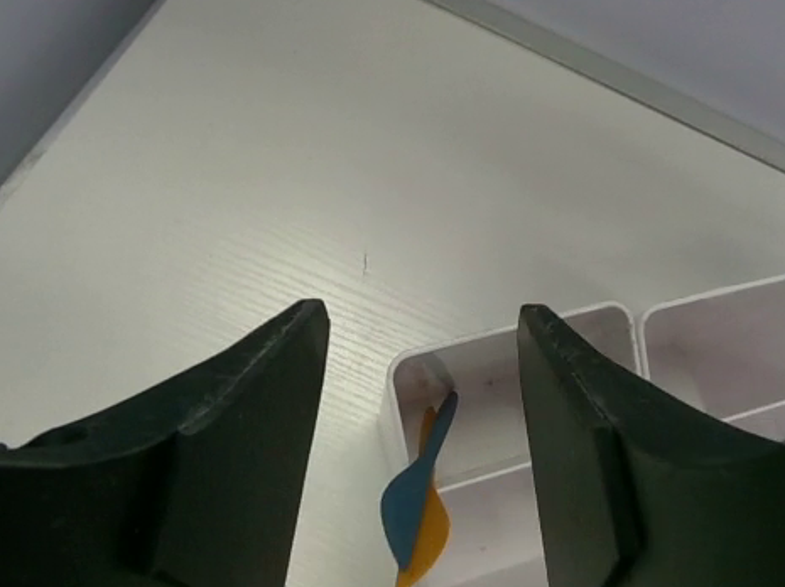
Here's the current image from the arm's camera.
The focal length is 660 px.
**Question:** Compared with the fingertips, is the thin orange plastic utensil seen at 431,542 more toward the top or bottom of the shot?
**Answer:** Bottom

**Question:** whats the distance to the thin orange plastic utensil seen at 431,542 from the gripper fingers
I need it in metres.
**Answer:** About 0.080m

